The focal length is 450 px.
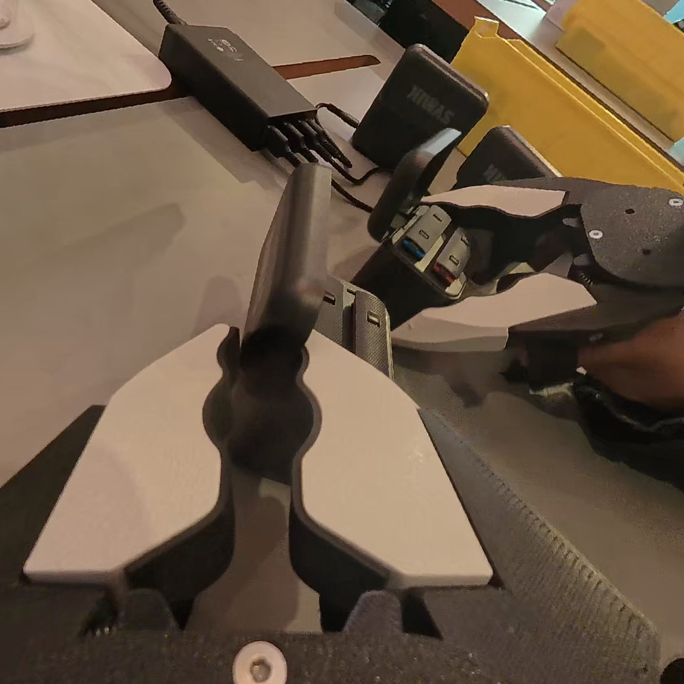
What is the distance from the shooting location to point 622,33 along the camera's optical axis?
2.795 feet

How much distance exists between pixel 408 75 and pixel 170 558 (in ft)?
1.251

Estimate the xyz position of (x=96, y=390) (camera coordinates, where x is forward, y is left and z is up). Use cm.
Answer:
(15.2, 9.3, -1.9)

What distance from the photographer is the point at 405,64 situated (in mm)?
354

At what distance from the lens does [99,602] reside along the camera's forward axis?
53 millimetres

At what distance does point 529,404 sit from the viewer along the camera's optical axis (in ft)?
1.045

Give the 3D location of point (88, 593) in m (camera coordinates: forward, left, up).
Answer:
(0.053, 0.034, -0.034)

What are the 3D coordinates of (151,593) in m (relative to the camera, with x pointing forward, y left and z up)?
(0.054, 0.026, -0.034)

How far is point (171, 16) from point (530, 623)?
1.370 feet

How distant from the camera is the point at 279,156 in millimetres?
316

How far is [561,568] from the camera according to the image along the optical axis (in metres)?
0.069

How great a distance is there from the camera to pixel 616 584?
10.15 inches

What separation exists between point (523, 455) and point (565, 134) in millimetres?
388

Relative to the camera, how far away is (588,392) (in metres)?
0.342

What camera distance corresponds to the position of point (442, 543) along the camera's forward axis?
0.069 m
